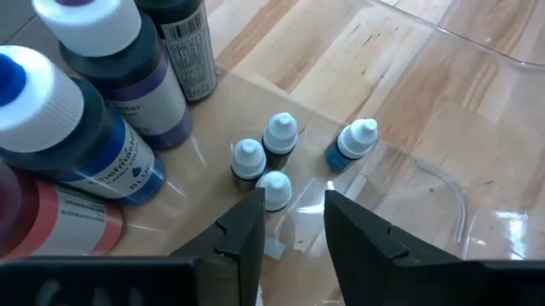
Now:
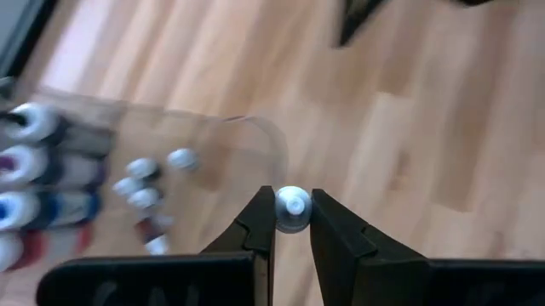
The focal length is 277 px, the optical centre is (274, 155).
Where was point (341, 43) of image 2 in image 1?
out of view
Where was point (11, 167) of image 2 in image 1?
out of view
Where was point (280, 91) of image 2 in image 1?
[483, 95]
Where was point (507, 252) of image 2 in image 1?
out of view
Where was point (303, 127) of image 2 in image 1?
[518, 157]
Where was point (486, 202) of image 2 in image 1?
out of view
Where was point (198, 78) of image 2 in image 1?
[364, 43]
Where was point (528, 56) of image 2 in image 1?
out of view
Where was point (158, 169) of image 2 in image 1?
[278, 152]
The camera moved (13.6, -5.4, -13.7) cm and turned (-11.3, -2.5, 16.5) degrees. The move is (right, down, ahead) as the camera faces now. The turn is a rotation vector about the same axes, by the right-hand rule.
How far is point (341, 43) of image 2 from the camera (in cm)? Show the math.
Match in image 1: out of view, so can't triangulate
Depth by eye ≈ 22.7 cm
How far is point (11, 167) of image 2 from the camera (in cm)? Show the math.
Match in image 1: out of view, so can't triangulate
Depth by eye ≈ 21.2 cm
